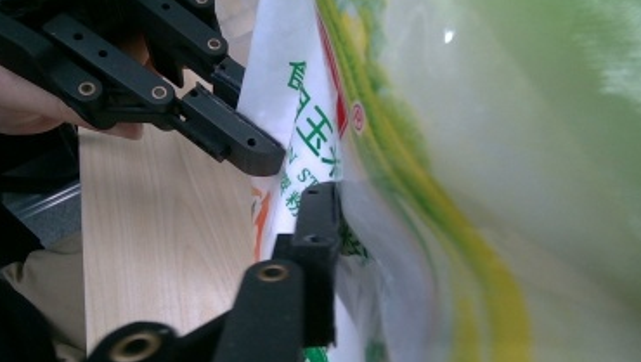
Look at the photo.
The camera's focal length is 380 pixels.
<question>What's the camera's distance to the spot at (298, 255)?</question>
<answer>2.8 inches</answer>
<question>Estimate the distance from the camera to the spot at (47, 303).</question>
<answer>12.8 inches</answer>
<question>Which one is less deep in the scene, the spot at (71, 347) or the spot at (63, 87)?</question>
<answer>the spot at (63, 87)</answer>
